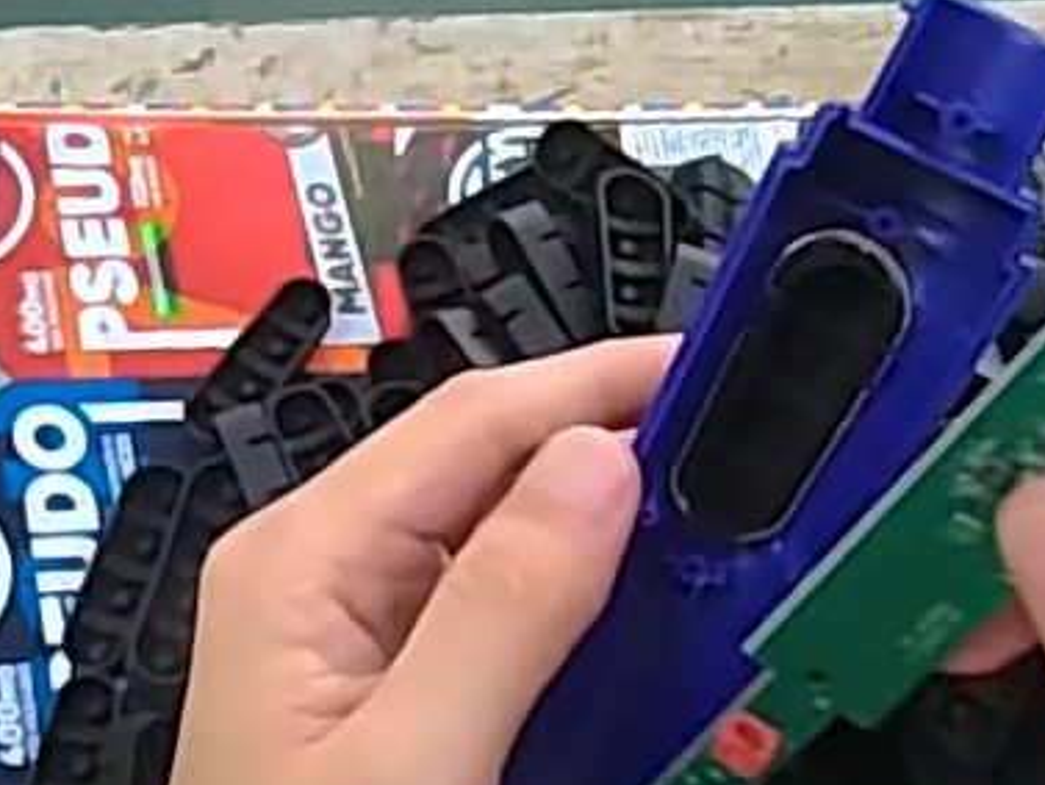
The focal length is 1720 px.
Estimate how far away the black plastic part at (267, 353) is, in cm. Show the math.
Edge pixels: (319, 283), (198, 430)
Actual size ≈ 4.4 cm
Size in the image = √((319 - 198)² + (430 - 283)²) = 190 px
Distance from the camera = focal length · actual size / size in the image = 1720 · 4.4 / 190 = 39.8 cm
